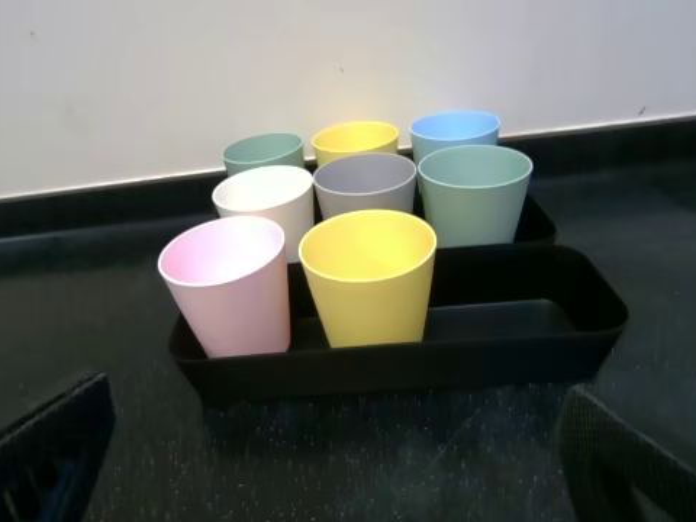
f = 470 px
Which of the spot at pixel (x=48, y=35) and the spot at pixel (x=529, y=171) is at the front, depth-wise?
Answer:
spot at pixel (x=529, y=171)
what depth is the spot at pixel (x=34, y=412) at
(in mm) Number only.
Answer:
80
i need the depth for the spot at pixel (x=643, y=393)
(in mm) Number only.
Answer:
273
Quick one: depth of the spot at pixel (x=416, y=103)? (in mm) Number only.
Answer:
452
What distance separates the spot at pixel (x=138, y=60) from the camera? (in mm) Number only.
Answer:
422
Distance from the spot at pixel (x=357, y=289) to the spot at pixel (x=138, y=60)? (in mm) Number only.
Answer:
338
